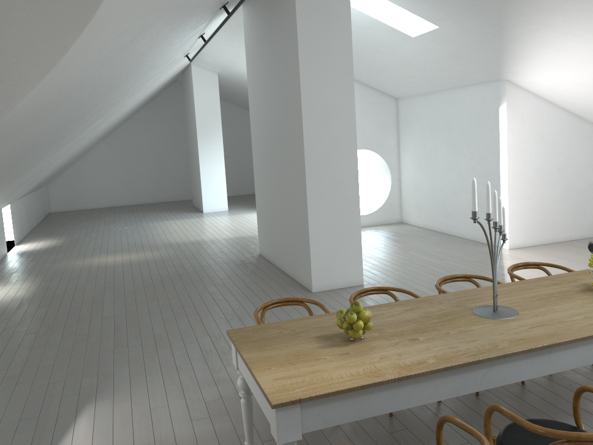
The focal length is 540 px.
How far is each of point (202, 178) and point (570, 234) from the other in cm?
955

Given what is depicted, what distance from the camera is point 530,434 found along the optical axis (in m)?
2.57

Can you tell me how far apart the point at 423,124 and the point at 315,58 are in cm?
456

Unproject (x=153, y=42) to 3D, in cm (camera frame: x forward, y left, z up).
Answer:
(485, 129, 162)

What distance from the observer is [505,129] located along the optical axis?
826 cm

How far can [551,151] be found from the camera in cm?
854

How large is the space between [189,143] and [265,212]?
28.5 ft

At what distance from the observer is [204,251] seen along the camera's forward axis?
9.88m

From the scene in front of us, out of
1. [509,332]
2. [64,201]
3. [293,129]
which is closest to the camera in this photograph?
[509,332]

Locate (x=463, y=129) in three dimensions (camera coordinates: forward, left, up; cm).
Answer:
(924, -286, 159)

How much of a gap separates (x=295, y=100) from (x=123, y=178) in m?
13.0

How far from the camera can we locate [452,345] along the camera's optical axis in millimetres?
2874

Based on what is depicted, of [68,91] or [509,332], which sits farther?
[68,91]

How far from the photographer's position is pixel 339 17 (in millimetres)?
6480

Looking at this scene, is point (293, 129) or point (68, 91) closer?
point (68, 91)

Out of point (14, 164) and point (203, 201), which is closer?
point (14, 164)

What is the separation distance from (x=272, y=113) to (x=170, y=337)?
11.7 feet

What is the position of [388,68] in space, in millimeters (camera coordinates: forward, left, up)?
(9455, -1622, 2711)

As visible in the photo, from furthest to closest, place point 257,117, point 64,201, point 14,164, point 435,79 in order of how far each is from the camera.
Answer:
point 64,201 > point 435,79 > point 257,117 > point 14,164

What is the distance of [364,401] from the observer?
8.37 ft

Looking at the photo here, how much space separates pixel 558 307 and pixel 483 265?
4417 mm

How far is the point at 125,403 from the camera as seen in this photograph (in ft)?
13.8

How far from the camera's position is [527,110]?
8.30 meters
